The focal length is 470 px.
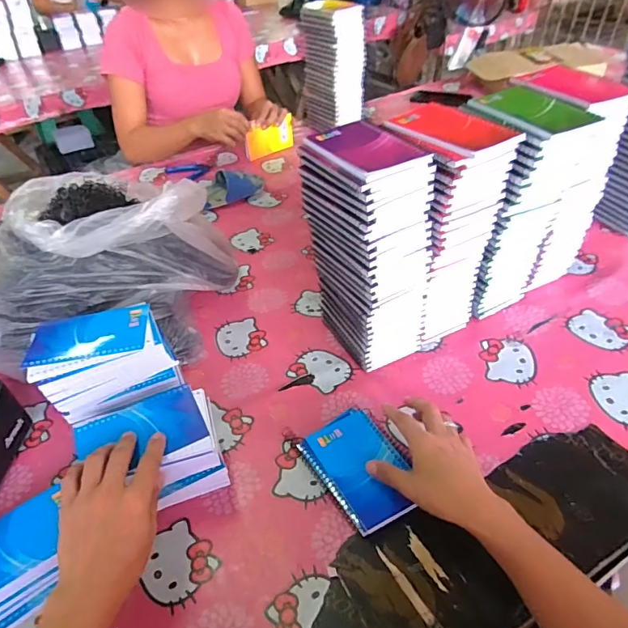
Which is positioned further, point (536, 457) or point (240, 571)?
point (536, 457)

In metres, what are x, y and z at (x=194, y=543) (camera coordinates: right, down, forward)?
(-0.129, 0.248, 0.493)

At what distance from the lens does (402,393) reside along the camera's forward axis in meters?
0.630

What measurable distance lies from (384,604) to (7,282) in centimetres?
56.4

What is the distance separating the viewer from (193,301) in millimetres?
818

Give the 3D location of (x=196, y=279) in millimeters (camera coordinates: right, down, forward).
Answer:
(-183, -52, 731)

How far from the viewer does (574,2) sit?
1930 millimetres

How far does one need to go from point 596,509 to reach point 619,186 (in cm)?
61.2

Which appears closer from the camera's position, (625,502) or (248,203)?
(625,502)

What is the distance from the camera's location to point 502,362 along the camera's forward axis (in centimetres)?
67.0

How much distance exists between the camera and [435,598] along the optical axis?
444 mm

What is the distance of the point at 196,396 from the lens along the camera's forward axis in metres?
0.530

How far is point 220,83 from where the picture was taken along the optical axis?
1334 mm

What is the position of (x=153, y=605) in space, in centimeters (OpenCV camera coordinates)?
(-15.9, 28.9, 44.7)

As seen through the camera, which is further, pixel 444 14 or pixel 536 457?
pixel 444 14

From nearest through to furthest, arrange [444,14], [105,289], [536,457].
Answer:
[536,457]
[105,289]
[444,14]

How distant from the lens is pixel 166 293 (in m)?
0.687

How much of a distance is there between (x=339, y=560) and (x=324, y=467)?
0.331ft

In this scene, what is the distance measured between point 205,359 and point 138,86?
0.886 metres

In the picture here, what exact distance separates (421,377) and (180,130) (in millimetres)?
880

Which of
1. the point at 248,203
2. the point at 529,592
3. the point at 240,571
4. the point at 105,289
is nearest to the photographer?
the point at 529,592

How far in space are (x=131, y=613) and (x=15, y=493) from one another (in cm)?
22.4

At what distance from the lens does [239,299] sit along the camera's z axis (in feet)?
2.662
